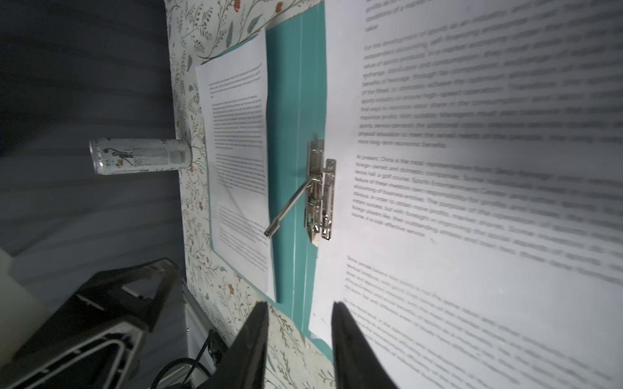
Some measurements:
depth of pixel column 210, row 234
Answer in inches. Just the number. 16.4
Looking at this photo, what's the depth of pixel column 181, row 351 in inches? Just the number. 26.1
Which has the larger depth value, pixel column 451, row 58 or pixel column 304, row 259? pixel column 304, row 259
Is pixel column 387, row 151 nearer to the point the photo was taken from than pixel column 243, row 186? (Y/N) Y
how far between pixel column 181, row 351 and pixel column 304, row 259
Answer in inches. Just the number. 26.9
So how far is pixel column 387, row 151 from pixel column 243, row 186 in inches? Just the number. 8.3
